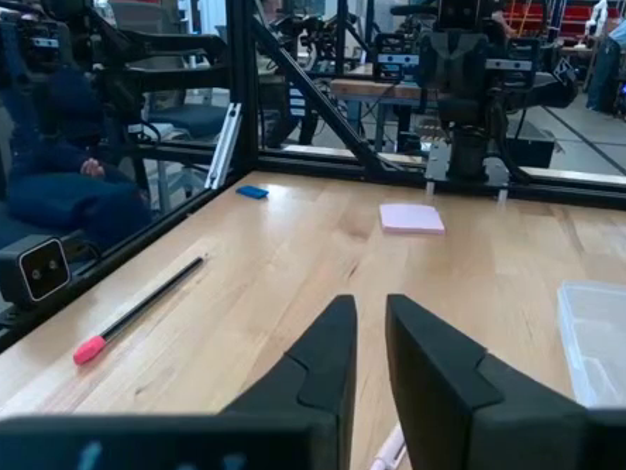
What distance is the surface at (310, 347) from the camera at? I'd say 0.076 meters.
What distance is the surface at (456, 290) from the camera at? I'd say 0.443 meters.
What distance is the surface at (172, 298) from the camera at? I'd say 0.424 meters.
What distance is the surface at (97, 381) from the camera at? I'd say 0.327 meters.
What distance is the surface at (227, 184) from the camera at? I'd say 0.718 meters.
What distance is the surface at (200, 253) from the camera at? I'd say 0.507 meters.
